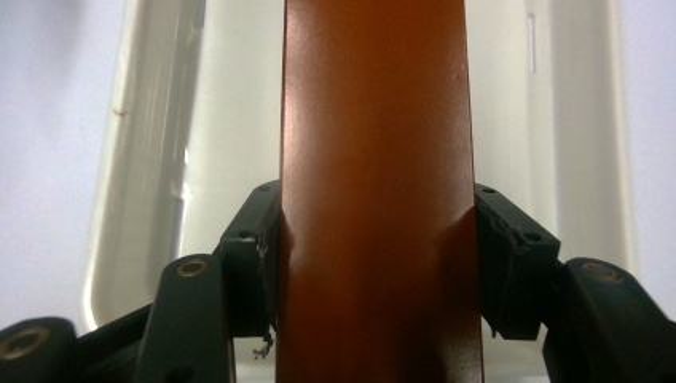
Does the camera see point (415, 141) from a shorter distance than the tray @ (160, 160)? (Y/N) Y
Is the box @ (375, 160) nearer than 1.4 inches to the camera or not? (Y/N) N
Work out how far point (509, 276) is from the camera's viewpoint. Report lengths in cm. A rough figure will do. approx. 7 centimetres
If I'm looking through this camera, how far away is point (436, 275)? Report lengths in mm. approx. 75 millimetres
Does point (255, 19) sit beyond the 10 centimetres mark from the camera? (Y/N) Y
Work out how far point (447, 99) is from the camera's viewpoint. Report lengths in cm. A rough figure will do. approx. 8 centimetres
